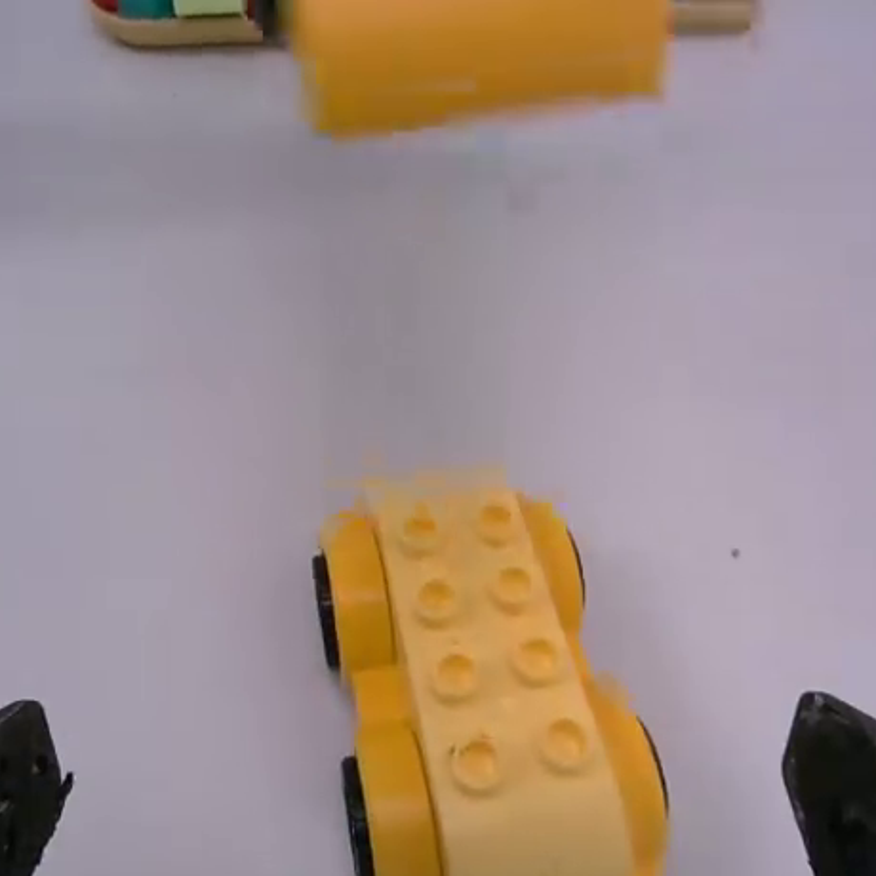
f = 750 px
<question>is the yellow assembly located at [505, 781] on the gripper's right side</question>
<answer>yep</answer>
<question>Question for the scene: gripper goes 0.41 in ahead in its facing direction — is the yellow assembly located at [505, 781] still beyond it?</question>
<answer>yep</answer>
